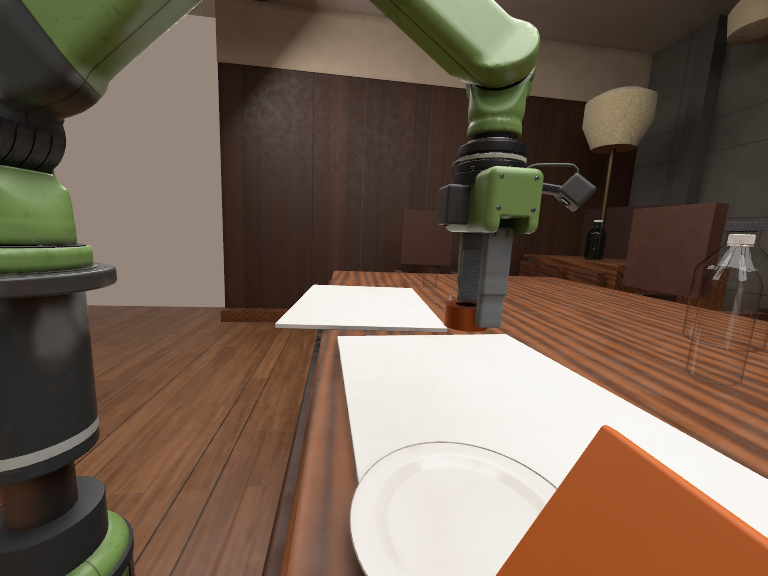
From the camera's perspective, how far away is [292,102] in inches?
135.31

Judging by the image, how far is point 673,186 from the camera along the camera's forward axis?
3.40m

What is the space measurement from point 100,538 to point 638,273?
263.0 cm

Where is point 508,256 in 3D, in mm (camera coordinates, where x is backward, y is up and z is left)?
(-297, 28, -111)

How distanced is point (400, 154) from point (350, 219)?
89.7cm

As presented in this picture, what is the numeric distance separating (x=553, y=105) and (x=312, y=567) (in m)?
4.66

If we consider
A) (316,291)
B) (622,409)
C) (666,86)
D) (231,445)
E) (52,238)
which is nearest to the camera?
(52,238)

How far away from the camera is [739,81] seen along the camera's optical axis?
9.788ft

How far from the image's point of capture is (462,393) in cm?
48.0

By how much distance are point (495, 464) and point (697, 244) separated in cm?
217.0

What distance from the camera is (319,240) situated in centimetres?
369.6

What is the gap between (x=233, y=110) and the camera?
3.38m

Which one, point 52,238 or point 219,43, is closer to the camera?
point 52,238

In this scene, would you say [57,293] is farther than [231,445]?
No

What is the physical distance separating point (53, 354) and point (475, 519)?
0.43m

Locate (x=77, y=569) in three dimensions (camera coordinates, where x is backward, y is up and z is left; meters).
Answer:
(-0.381, -0.322, 0.350)

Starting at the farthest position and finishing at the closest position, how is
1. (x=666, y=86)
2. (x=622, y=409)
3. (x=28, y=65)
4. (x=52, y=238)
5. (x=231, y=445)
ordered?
1. (x=666, y=86)
2. (x=231, y=445)
3. (x=622, y=409)
4. (x=52, y=238)
5. (x=28, y=65)

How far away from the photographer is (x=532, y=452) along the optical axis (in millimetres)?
353

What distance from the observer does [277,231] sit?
142.63 inches

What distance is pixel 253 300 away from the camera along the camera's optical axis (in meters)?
3.71

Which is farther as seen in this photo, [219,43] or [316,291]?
[219,43]

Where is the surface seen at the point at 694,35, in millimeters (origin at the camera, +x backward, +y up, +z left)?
(-3376, 2559, -3147)

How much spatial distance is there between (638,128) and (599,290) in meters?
2.19
